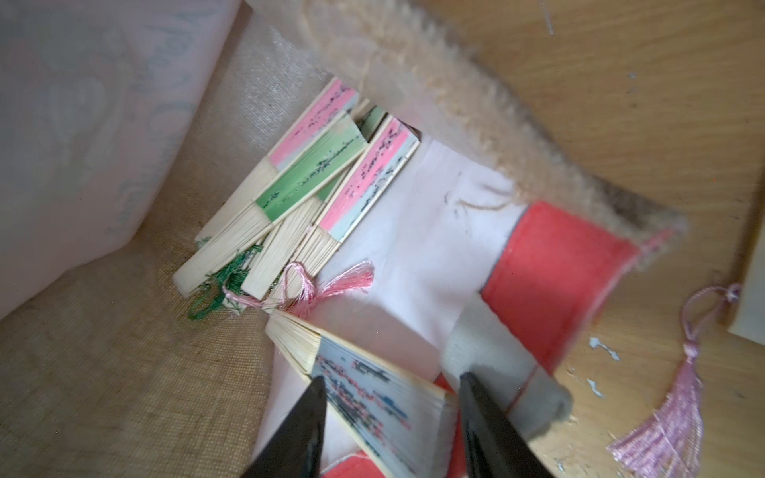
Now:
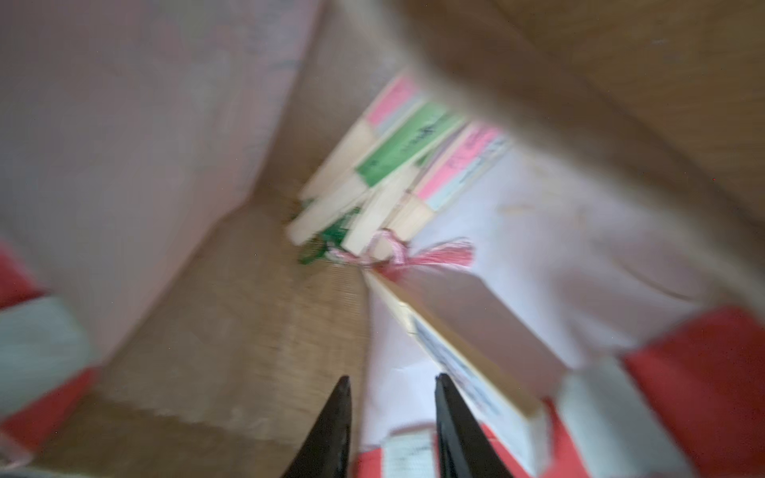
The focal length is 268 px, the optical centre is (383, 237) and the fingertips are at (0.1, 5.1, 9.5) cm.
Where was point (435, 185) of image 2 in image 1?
[337, 215]
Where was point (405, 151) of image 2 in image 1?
[306, 184]
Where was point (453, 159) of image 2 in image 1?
[352, 188]
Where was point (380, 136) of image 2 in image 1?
[281, 170]
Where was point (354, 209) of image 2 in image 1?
[255, 246]
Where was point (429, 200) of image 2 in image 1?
[332, 230]
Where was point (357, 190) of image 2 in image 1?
[258, 224]
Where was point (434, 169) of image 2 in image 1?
[335, 200]
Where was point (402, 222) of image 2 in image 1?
[308, 255]
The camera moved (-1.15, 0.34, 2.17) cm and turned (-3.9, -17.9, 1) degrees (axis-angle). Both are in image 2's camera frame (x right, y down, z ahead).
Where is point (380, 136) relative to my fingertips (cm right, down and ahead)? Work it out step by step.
In image 1: (281, 170)
Lens distortion: small, but non-square pixels can throw off triangulation
Depth by eye ≈ 20.7 cm
Right of the camera ≈ -0.2 cm
Down from the camera ≈ -7.3 cm
Offset = (right, down, depth) - fingertips = (-0.2, -7.3, 20.7) - (0.1, 5.1, 9.5) = (-0.3, -12.4, 11.2) cm
Is that point where the fingertips would close? no
